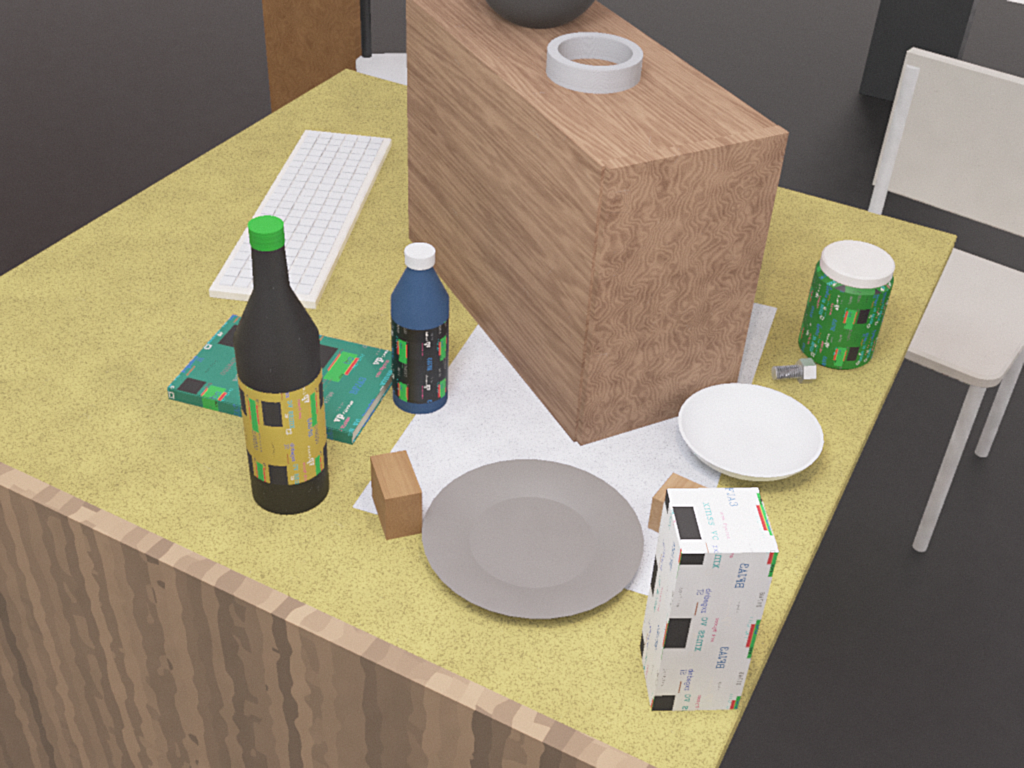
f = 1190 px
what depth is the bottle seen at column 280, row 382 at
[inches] 41.2 inches
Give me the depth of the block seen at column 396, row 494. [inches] 43.2 inches
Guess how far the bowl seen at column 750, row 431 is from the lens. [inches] 50.0 inches
